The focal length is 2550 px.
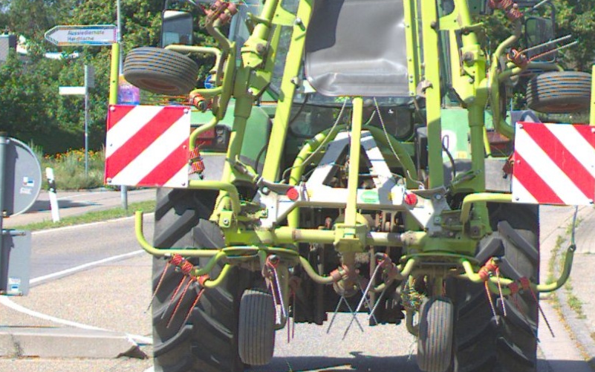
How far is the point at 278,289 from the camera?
49.7ft

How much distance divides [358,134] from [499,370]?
63.7 inches

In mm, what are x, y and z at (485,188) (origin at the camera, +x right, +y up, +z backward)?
(976, -11, -13195)

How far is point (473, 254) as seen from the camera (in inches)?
517

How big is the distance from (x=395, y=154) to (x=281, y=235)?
118 cm

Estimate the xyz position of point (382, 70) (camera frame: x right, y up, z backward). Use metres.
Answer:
(0.42, 0.57, -12.60)

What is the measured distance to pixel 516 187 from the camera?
1439cm

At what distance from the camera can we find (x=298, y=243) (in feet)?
43.3

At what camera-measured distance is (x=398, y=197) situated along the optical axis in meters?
13.5

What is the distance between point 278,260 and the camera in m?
13.1

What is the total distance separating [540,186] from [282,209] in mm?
1454

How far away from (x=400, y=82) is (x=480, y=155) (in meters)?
2.06

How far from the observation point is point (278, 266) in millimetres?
12971

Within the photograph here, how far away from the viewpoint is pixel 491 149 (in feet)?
42.8

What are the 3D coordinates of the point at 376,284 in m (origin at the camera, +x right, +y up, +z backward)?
(0.46, -0.56, -14.65)

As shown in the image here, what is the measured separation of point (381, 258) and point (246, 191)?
0.79 metres

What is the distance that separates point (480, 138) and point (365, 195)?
1977mm

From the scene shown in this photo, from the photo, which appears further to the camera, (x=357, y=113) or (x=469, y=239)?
(x=357, y=113)

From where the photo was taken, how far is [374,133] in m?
13.9
